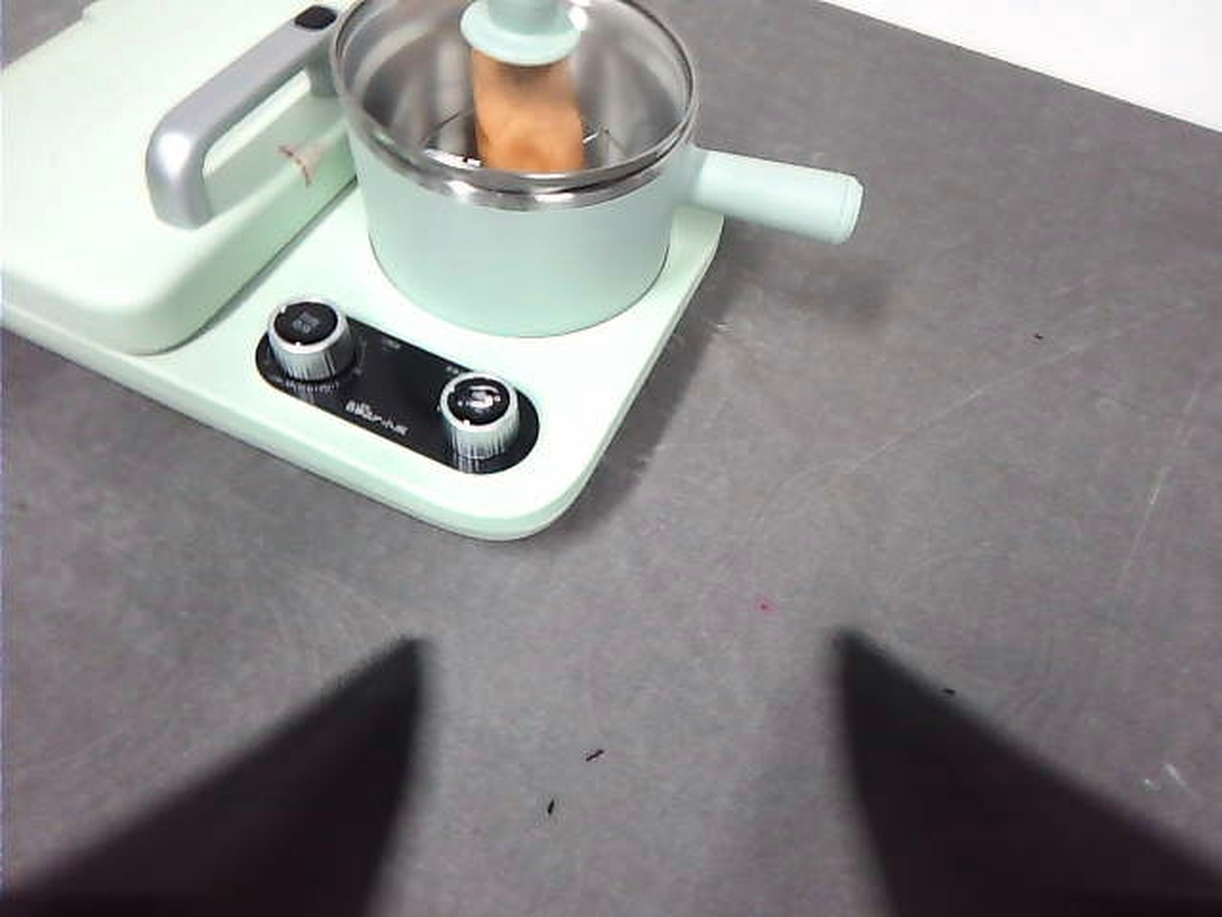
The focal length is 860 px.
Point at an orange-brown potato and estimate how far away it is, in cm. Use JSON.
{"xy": [529, 111], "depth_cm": 37.9}
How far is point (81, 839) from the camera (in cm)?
32.6
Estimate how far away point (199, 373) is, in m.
0.379
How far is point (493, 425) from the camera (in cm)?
36.1
